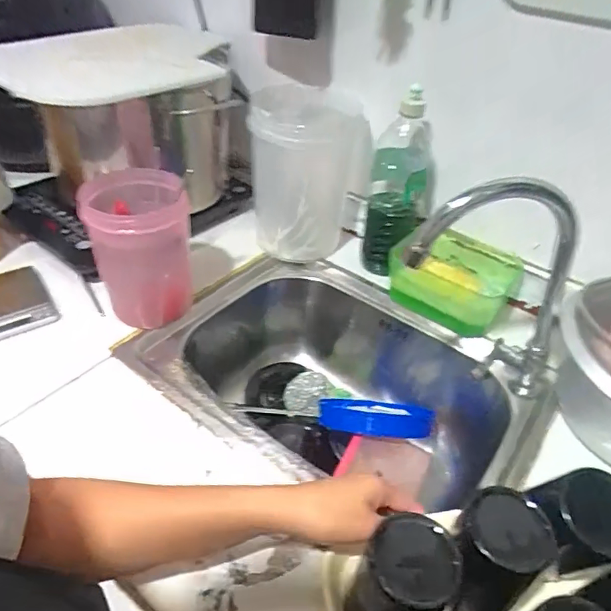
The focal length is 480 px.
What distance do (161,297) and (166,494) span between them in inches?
11.36

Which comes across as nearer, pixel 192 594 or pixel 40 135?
pixel 192 594

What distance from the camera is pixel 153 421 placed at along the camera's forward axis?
0.537 m

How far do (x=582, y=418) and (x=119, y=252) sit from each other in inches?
22.25

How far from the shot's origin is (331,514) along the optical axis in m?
0.382

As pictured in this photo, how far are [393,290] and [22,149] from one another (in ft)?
2.218

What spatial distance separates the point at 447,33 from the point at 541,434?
495mm

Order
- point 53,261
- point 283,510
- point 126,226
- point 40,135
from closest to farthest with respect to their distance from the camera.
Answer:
point 283,510 → point 126,226 → point 53,261 → point 40,135

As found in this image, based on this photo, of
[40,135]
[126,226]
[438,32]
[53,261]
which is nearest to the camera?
[126,226]

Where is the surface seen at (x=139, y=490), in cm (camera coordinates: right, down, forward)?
(-13.1, 14.6, 38.0)

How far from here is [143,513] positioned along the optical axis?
1.205 feet

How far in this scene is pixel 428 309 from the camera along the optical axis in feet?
2.203

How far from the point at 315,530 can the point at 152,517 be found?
0.127 meters

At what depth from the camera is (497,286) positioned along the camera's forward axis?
691 millimetres

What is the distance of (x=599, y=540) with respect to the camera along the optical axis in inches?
13.77

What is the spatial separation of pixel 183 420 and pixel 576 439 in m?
0.448

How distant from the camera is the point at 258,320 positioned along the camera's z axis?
0.894 m

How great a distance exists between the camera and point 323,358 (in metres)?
0.844

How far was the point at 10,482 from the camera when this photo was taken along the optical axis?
31.1cm

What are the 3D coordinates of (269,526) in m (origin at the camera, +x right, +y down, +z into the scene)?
(-0.028, 0.177, 0.384)

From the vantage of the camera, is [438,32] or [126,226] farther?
[438,32]

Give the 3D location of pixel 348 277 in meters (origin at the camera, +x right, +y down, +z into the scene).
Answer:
(0.068, -0.045, 0.762)

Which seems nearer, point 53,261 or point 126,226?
point 126,226
